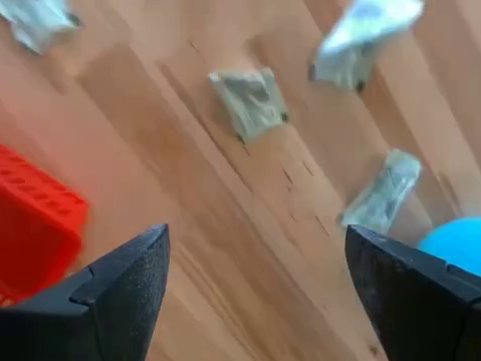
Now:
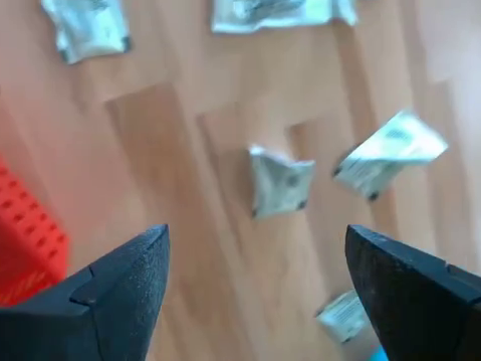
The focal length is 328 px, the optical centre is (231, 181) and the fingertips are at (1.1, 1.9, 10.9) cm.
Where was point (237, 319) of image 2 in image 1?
[258, 241]
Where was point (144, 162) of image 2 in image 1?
[125, 120]
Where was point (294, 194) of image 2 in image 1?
[271, 107]
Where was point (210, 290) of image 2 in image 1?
[223, 219]
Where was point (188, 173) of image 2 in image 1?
[166, 118]
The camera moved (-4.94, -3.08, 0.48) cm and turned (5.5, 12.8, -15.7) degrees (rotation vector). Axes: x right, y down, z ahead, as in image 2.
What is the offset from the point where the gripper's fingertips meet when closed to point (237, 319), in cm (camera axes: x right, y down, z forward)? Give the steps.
Same point in image 1: (258, 241)
Lens distortion: small
Without the rotation = (258, 241) rotated by (-5.5, -12.8, 15.7) degrees = (163, 270)
Parallax in x = 163 − 237 = -74 px
Pixels from centre = 163 − 231 = -68 px
Depth = (focal length × move right − pixels from centre × move ahead) / parallax = (328 × (-4.94) − (-68) × 0.48) / (-74) = (-1620.32 − (-32.64)) / (-74) = -1587.68 / (-74) = 21.5 cm
Right of the camera = (x − centre x) × depth / focal length = (237 − 231) × 21.5 / 328 = 0.4 cm
Down from the camera = (y − centre y) × depth / focal length = (319 − 181) × 21.5 / 328 = 9.0 cm
From the fingertips = (right, down, depth) − fingertips = (0.4, 9.0, 21.5) − (1.1, 1.9, 10.9) = (-0.7, 7.1, 10.6) cm
Would closing now pinch that exact spot? no
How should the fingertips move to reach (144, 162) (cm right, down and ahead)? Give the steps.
Same point in image 1: (125, 120)
Lens distortion: small
Without the rotation = (125, 120) rotated by (-5.5, -12.8, 15.7) degrees = (59, 109)
Parallax in x = 59 − 144 = -85 px
Pixels from centre = 59 − 231 = -172 px
Depth = (focal length × move right − pixels from centre × move ahead) / parallax = (328 × (-4.94) − (-172) × 0.48) / (-85) = (-1620.32 − (-82.56)) / (-85) = -1537.76 / (-85) = 18.1 cm
Right of the camera = (x − centre x) × depth / focal length = (144 − 231) × 18.1 / 328 = -4.8 cm
Down from the camera = (y − centre y) × depth / focal length = (162 − 181) × 18.1 / 328 = -1.0 cm
From the fingertips = (right, down, depth) − fingertips = (-4.8, -1.0, 18.1) − (1.1, 1.9, 10.9) = (-5.9, -2.9, 7.2) cm
Would closing now pinch that exact spot? no
